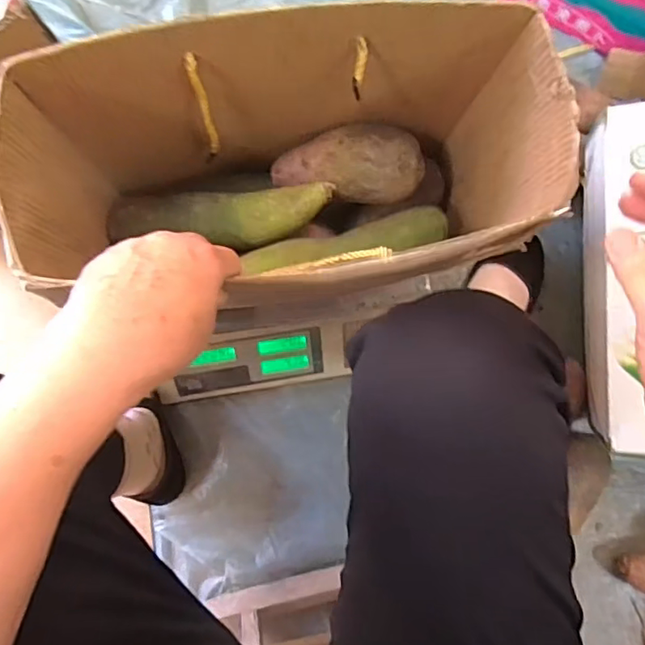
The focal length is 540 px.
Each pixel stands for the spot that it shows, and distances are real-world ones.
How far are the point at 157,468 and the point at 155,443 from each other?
2.9cm

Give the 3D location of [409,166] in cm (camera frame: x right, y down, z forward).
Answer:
(7.8, -14.1, 48.7)

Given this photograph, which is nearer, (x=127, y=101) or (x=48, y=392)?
(x=48, y=392)

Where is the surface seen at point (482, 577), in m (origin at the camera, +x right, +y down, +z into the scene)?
(0.082, 0.131, 0.286)

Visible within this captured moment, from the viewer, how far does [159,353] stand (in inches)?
9.74

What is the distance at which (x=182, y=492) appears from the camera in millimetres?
672

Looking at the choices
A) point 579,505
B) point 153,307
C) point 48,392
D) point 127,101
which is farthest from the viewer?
point 579,505

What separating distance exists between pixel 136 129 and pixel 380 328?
292 mm

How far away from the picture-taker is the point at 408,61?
0.421 meters

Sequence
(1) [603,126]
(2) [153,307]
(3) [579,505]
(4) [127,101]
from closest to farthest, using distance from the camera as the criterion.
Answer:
(2) [153,307] < (4) [127,101] < (1) [603,126] < (3) [579,505]

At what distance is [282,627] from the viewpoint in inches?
25.10

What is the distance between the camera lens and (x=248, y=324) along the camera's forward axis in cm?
60.5

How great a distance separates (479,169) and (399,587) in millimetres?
365

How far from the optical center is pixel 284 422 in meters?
0.679

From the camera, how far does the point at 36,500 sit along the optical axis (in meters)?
0.226

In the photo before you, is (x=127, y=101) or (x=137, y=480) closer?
(x=127, y=101)

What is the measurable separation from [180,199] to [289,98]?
13.7 centimetres

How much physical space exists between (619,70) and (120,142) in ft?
2.151

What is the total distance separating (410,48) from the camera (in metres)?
0.404

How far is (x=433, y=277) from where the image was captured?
70.0cm

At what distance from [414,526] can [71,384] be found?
0.621 ft

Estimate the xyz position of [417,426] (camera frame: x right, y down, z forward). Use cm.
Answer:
(5.0, 5.4, 28.9)
